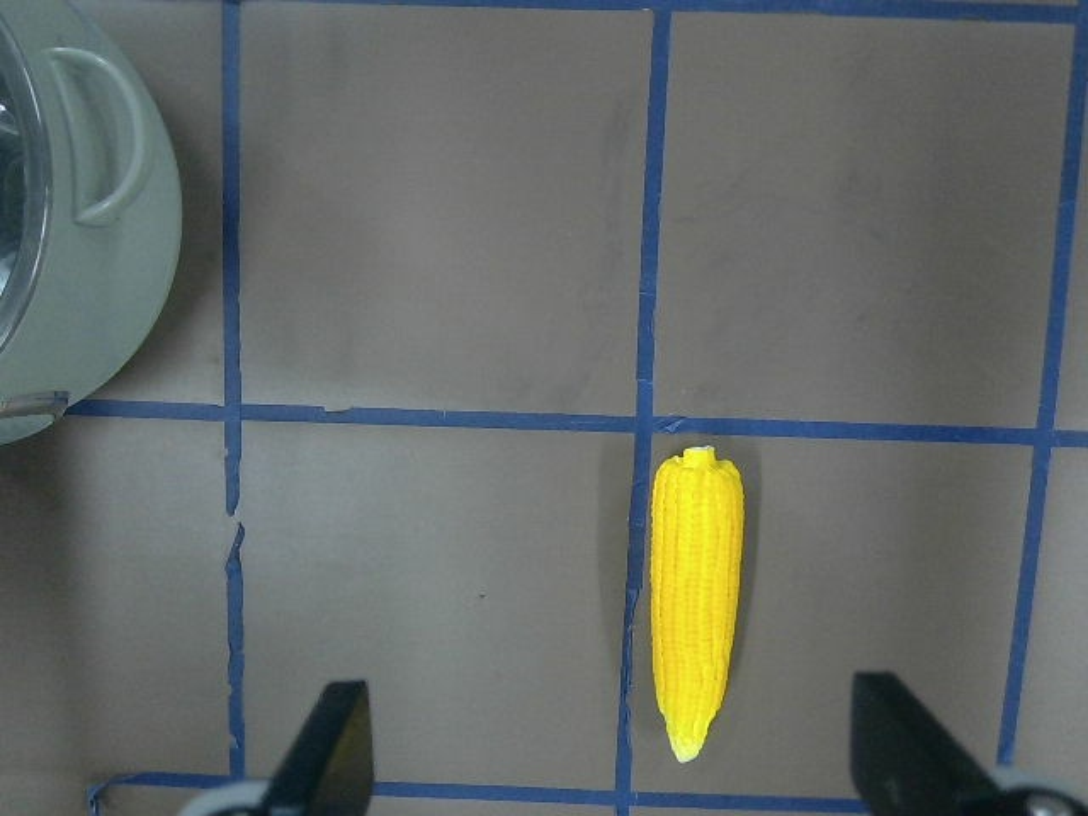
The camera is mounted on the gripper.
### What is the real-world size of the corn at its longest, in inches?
roughly 7.1 inches

